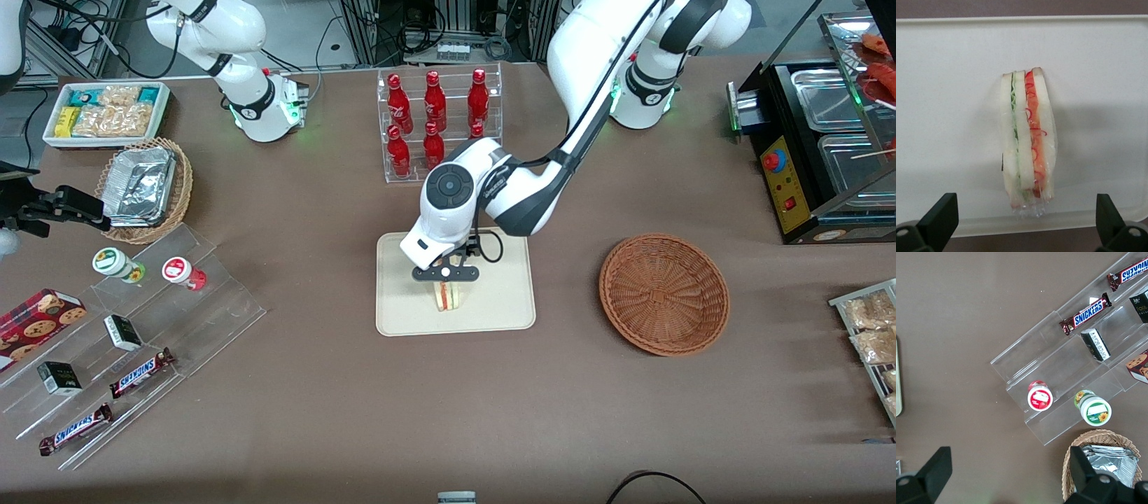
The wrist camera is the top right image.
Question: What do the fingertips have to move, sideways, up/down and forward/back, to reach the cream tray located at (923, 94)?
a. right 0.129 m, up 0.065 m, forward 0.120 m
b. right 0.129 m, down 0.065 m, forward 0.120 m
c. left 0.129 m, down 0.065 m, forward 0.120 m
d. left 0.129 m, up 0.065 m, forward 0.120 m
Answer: d. left 0.129 m, up 0.065 m, forward 0.120 m

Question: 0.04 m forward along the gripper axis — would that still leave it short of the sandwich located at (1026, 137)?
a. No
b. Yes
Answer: b. Yes

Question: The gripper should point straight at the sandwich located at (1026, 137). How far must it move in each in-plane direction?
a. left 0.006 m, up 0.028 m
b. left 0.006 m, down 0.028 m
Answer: a. left 0.006 m, up 0.028 m

